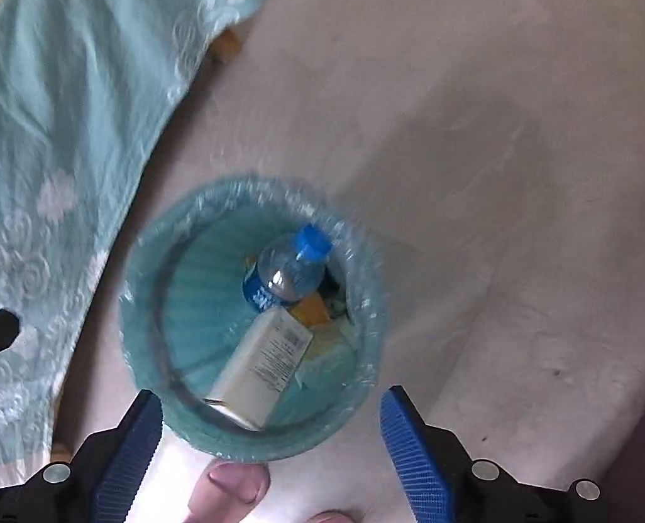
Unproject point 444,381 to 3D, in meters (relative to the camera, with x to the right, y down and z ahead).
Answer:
(0.147, 0.136, 0.419)

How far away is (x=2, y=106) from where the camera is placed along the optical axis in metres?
0.265

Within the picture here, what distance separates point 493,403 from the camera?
40.5cm

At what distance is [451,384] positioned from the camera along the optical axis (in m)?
0.418

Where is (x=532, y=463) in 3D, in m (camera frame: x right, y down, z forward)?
(0.278, 0.243, 0.384)

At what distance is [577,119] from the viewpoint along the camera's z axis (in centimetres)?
39.1

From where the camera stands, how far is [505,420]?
1.310 feet

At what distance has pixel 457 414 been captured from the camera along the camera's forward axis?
410 millimetres

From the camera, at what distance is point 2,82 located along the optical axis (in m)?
0.252

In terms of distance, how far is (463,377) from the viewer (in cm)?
41.6

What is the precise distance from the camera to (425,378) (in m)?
0.422
